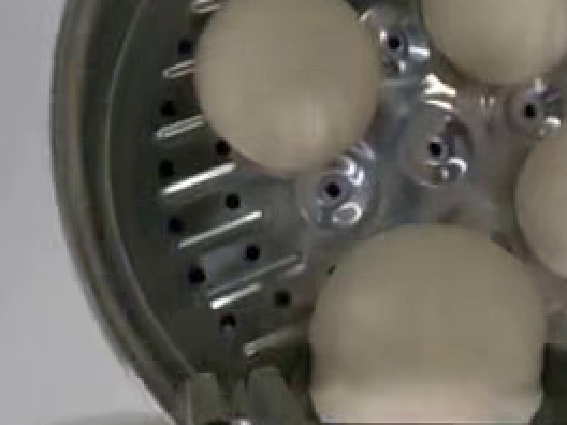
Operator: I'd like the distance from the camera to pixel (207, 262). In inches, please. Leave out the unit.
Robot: 11.8
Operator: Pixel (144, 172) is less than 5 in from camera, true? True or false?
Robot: false
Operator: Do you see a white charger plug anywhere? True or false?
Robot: false
